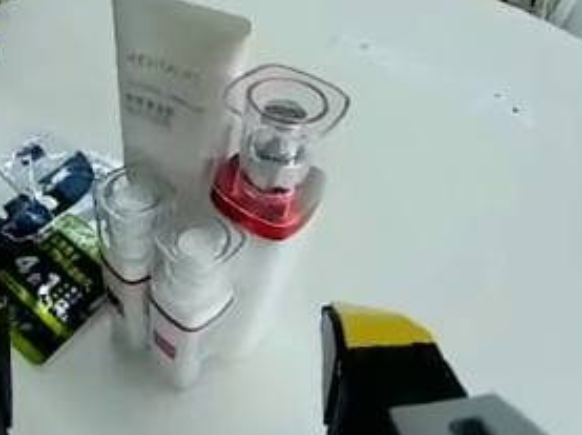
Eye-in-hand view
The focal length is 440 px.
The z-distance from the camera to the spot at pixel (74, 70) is 0.405 m.
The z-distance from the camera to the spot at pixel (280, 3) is 0.618 m.
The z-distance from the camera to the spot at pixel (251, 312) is 0.201 m.
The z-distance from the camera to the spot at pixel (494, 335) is 0.291 m.
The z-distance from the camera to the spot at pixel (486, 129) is 0.474 m.
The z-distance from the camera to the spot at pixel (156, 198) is 0.161 m.
